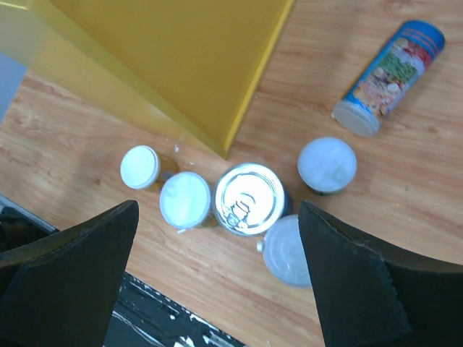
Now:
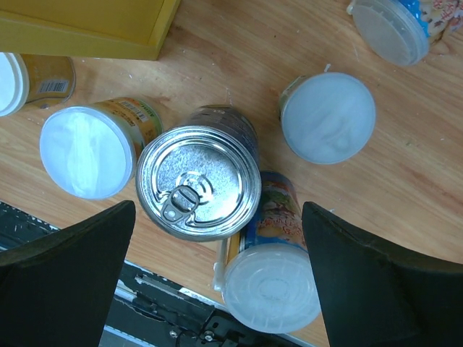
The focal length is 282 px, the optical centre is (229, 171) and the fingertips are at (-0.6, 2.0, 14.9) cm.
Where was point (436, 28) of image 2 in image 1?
[374, 108]
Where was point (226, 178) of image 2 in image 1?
[263, 195]
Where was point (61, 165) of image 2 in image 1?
[169, 207]
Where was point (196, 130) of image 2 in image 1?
[246, 167]
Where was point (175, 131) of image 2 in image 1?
[235, 170]
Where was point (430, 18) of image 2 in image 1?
[367, 104]
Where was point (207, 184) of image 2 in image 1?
[253, 199]
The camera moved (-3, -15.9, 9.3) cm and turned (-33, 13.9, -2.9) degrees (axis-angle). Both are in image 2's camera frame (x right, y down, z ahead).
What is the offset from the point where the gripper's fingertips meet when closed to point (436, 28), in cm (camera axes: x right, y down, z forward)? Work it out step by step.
Match in image 1: (374, 108)
Lens distortion: small
With the camera's turn undone = (374, 108) rotated by (33, -13.9, 2.9) degrees = (337, -86)
Parallax in y = -86 - 28 = -114 px
Pixels from centre = -86 - 171 = -257 px
Depth = (focal length * move down - pixels from centre * move ahead) / parallax = (282 * (-15.9) - (-257) * 9.3) / (-114) = (-4483.8 - (-2390.1)) / (-114) = -2093.7 / (-114) = 18.4 cm
Right of the camera ~ 13.7 cm
Down from the camera ~ -9.5 cm
Offset = (right, down, depth) - fingertips = (13.7, -9.5, 18.4) - (-0.6, 2.0, 14.9) = (14.3, -11.5, 3.5) cm
Between the fingers? no
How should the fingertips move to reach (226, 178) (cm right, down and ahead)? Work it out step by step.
Match in image 1: (263, 195)
Lens distortion: small
With the camera's turn undone = (263, 195) rotated by (33, -13.9, 2.9) degrees = (195, 19)
Parallax in y = 19 - 178 = -159 px
Pixels from centre = 19 - 171 = -152 px
Depth = (focal length * move down - pixels from centre * move ahead) / parallax = (282 * (-15.9) - (-152) * 9.3) / (-159) = (-4483.8 - (-1413.6)) / (-159) = -3070.2 / (-159) = 19.3 cm
Right of the camera = (x - centre x) * depth / focal length = (226 - 229) * 19.3 / 282 = -0.2 cm
Down from the camera = (y - centre y) * depth / focal length = (178 - 171) * 19.3 / 282 = 0.5 cm
Offset = (right, down, depth) - fingertips = (-0.2, 0.5, 19.3) - (-0.6, 2.0, 14.9) = (0.4, -1.5, 4.4) cm
Between the fingers? no
